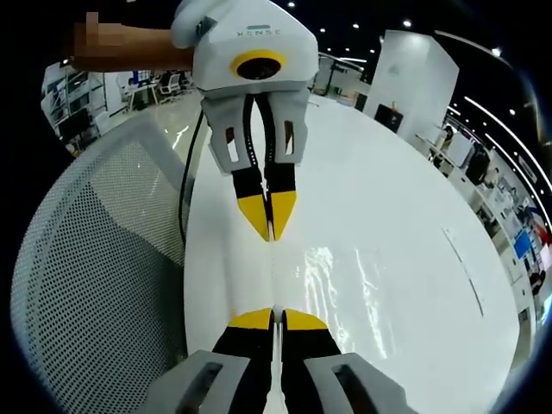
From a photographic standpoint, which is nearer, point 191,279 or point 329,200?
point 191,279

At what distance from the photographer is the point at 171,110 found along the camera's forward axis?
2.537m

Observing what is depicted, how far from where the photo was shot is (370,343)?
16.2 centimetres

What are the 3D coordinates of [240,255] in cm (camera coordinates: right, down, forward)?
(-4.5, 4.3, 22.3)

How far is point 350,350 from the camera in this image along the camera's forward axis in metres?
0.157

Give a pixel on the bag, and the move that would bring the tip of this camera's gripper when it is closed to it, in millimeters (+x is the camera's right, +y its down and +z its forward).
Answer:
(345,276), offset (80, 18, 96)

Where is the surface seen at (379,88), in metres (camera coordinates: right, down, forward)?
(1.583, -2.040, 1.906)

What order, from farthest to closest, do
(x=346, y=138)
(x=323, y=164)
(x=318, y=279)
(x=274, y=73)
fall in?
(x=346, y=138) → (x=323, y=164) → (x=318, y=279) → (x=274, y=73)

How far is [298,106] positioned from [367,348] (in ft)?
0.841

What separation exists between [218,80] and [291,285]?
8.23 inches

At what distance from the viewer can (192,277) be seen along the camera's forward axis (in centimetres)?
19.2

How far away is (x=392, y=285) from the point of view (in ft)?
0.723

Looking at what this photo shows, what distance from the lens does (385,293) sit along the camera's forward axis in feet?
0.692

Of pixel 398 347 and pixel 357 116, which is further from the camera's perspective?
pixel 357 116

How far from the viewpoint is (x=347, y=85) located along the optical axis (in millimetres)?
4020

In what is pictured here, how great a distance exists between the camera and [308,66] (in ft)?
0.258

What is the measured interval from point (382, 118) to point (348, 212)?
2536 mm

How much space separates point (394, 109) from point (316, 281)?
2.766m

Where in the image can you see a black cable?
(181, 198)
